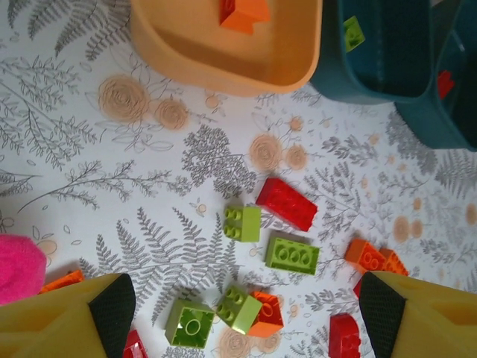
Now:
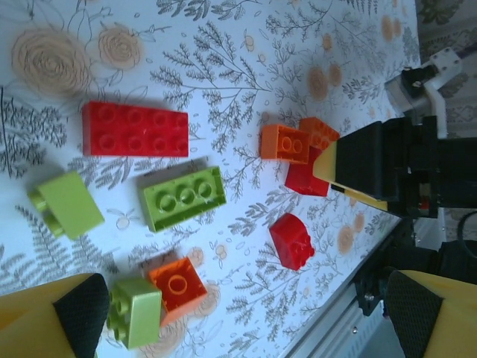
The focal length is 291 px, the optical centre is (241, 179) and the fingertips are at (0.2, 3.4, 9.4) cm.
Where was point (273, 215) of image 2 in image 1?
[337, 307]
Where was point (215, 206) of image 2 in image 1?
[307, 273]
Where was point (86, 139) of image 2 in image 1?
[263, 195]
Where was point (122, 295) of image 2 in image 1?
[239, 293]
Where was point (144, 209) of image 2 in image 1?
[269, 250]
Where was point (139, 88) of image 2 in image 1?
[296, 181]
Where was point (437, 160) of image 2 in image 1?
out of view
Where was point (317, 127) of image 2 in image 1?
[393, 258]
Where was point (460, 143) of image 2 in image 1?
out of view
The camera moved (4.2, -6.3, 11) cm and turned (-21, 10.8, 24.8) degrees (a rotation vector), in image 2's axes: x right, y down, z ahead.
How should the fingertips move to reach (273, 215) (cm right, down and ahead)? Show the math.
Match in image 1: (337, 307)
Lens distortion: small
With the camera's turn undone = (337, 307) rotated by (21, -10.8, -24.8) degrees = (294, 158)
Disparity in y = 158 - 215 = -57 px
Pixels from centre = 158 - 179 = -21 px
Depth = (focal length · move down - pixels from centre · move ahead) / disparity = (291 · (-6.3) - (-21) · 11) / (-57) = (-1833.3 - (-231)) / (-57) = -1602.3 / (-57) = 28.1 cm
Right of the camera = (x - centre x) · depth / focal length = (273 - 241) · 28.1 / 291 = 3.1 cm
Down from the camera = (y - centre y) · depth / focal length = (215 - 179) · 28.1 / 291 = 3.5 cm
From the fingertips = (right, down, depth) - fingertips = (3.1, 3.5, 28.1) - (0.2, 3.4, 9.4) = (2.9, 0.1, 18.7) cm
Between the fingers? no
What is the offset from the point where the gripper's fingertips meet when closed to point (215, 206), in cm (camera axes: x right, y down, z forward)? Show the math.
Match in image 1: (307, 273)
Lens distortion: small
With the camera's turn undone = (307, 273) rotated by (21, -10.8, -24.8) degrees = (260, 143)
Disparity in y = 143 - 206 = -63 px
Pixels from centre = 143 - 179 = -36 px
Depth = (focal length · move down - pixels from centre · move ahead) / disparity = (291 · (-6.3) - (-36) · 11) / (-63) = (-1833.3 - (-396)) / (-63) = -1437.3 / (-63) = 22.8 cm
Right of the camera = (x - centre x) · depth / focal length = (215 - 241) · 22.8 / 291 = -2.0 cm
Down from the camera = (y - centre y) · depth / focal length = (206 - 179) · 22.8 / 291 = 2.1 cm
From the fingertips = (right, down, depth) - fingertips = (-2.0, 2.1, 22.8) - (0.2, 3.4, 9.4) = (-2.2, -1.3, 13.4) cm
Between the fingers? no
